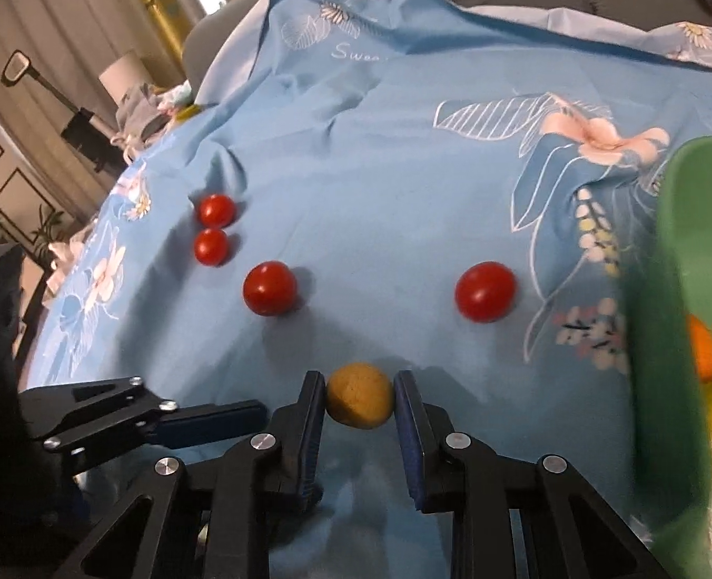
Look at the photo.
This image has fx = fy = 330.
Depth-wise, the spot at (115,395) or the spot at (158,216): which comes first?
The spot at (115,395)
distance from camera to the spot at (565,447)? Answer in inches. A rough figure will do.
3 inches
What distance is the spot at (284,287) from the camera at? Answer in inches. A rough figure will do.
7 inches
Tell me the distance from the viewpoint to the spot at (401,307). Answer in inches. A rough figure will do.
6 inches
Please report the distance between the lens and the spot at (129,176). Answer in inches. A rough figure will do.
17 inches
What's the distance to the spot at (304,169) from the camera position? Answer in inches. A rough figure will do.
10 inches
